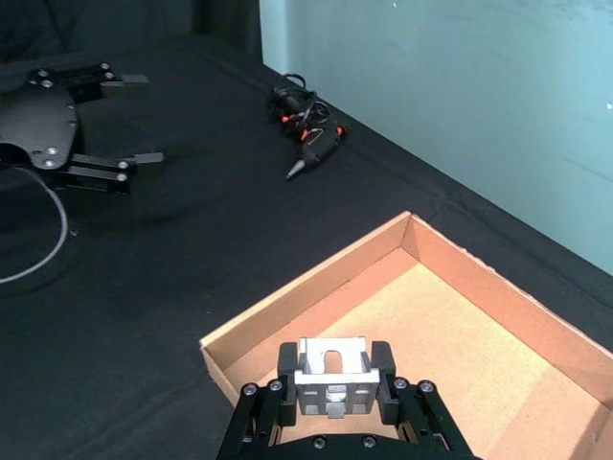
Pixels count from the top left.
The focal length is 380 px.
Is the point at (514, 129) in excess of 40 centimetres from the lens? (Y/N) Answer: Y.
What's the range from the camera to the point at (284, 157)? Measure in cm. No need to be exact. Spell it out. Answer: Forty-four centimetres.
how far away is the point at (101, 112) from the point at (465, 313)
Measure in cm. No need to be exact. Spell it out. Answer: Forty-eight centimetres.
whether the point at (465, 313) is farther from the viewer than the point at (521, 400)
(Y/N) Answer: Y.
the point at (41, 425) further from lens than the point at (58, 39)
(Y/N) Answer: N.
What's the depth to the point at (101, 112)? Measure in cm. No need to be exact. Spell it out. Answer: Forty-eight centimetres.
